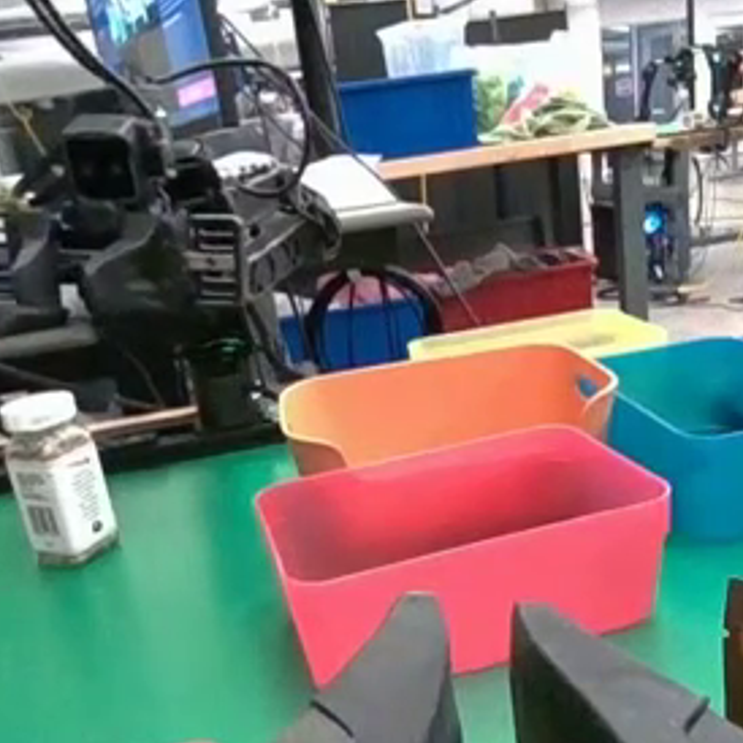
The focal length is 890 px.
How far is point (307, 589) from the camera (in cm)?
35.9
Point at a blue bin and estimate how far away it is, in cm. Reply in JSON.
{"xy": [405, 112], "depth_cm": 239.7}
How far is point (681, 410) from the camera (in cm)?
63.8
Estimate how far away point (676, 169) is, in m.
4.134
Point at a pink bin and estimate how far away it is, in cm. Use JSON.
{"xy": [557, 546], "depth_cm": 38.8}
